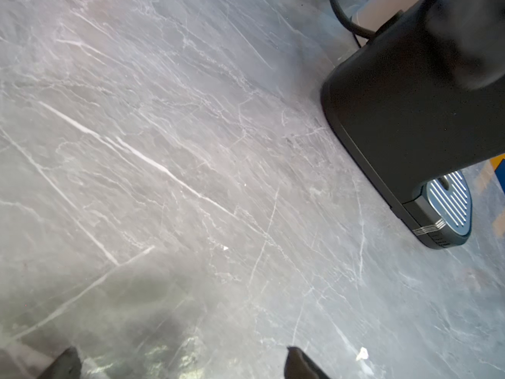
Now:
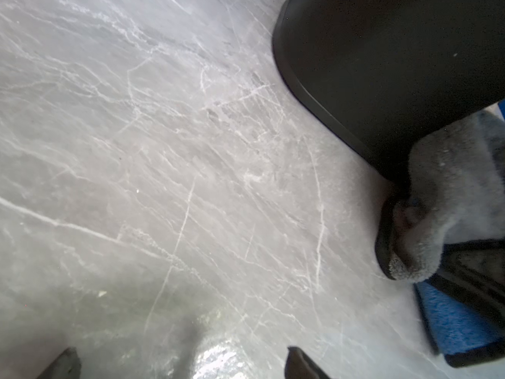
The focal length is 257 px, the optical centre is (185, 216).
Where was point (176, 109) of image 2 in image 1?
[267, 134]
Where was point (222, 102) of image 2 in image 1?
[295, 135]
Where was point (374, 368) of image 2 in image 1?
[403, 354]
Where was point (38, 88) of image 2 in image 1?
[189, 107]
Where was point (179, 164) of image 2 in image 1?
[269, 172]
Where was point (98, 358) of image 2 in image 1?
[224, 291]
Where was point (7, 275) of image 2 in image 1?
[174, 222]
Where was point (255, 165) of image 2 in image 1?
[317, 183]
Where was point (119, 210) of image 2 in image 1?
[235, 195]
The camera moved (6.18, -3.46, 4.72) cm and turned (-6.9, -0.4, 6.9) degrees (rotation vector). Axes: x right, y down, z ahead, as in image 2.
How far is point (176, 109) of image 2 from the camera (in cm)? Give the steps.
Match in image 1: (267, 134)
Lens distortion: small, but non-square pixels can throw off triangulation
Depth ≈ 14.5 cm
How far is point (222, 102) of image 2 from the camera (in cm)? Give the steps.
Match in image 1: (295, 135)
Lens distortion: small, but non-square pixels can throw off triangulation
Depth ≈ 16.0 cm
